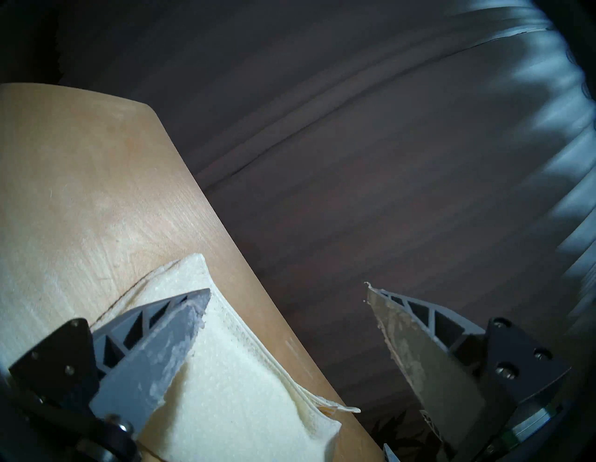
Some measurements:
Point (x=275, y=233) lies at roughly 97.8 cm from the camera.
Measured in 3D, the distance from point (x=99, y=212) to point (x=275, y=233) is 79.4 cm.
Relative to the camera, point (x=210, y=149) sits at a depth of 88.7 cm.
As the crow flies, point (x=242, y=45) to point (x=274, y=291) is 102.9 cm.
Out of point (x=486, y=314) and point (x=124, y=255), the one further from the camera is point (x=486, y=314).
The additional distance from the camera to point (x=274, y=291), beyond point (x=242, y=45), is 28.4 cm.
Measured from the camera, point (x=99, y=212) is 19.2 cm away.
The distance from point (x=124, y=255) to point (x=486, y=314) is 141.3 cm.
